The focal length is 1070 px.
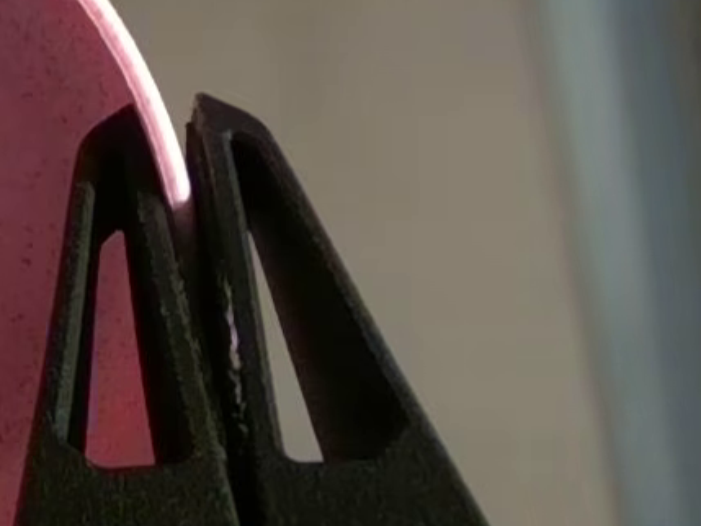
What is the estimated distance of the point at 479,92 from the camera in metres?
0.244

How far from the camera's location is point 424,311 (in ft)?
0.900

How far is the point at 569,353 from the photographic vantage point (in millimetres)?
274

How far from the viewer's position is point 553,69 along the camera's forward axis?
0.782 feet

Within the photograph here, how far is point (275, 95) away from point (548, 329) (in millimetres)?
85

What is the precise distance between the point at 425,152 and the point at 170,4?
6.9 centimetres

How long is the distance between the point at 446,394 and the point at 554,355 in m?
0.029

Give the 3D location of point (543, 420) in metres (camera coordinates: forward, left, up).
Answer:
(0.285, -0.045, -0.039)

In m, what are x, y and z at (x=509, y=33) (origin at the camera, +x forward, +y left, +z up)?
(0.235, -0.032, 0.049)

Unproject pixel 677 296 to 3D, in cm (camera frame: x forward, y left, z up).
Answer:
(25.6, -6.9, -0.7)

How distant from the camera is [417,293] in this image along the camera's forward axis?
0.895 ft

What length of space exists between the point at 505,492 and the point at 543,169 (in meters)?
0.094

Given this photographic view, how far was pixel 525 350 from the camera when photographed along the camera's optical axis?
0.903 ft

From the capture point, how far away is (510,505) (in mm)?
300

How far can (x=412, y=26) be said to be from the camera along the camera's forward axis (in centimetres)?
23.9

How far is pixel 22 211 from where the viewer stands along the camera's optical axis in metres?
0.153

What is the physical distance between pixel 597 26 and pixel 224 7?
8.0 centimetres
